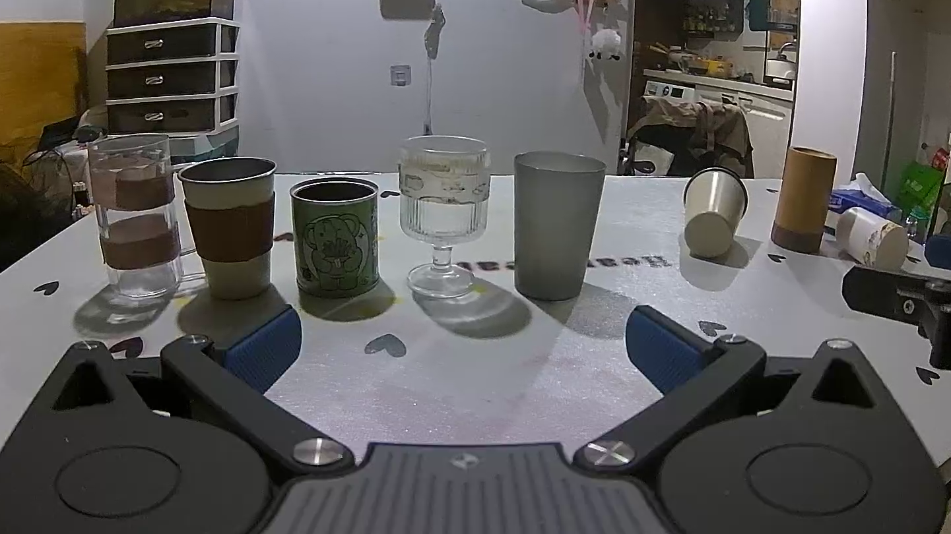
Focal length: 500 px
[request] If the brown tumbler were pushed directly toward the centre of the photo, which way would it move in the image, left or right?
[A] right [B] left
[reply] [B]
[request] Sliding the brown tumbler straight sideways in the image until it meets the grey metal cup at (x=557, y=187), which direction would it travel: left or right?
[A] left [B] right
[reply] [A]
